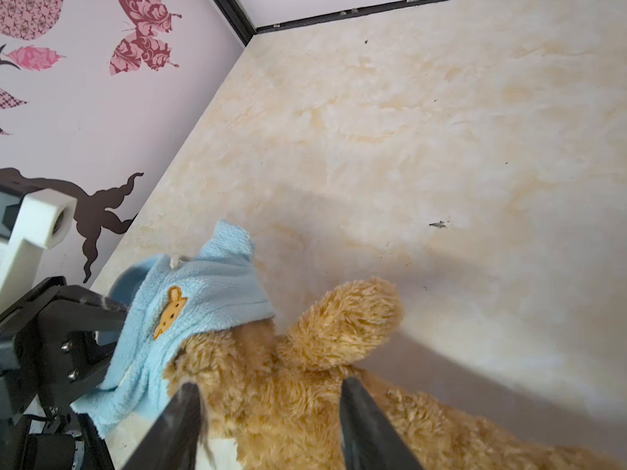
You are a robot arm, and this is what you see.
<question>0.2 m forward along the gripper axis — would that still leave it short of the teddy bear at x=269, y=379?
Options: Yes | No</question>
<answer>No</answer>
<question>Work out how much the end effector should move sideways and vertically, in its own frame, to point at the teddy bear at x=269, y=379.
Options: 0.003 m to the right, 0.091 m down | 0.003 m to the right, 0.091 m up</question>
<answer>0.003 m to the right, 0.091 m down</answer>
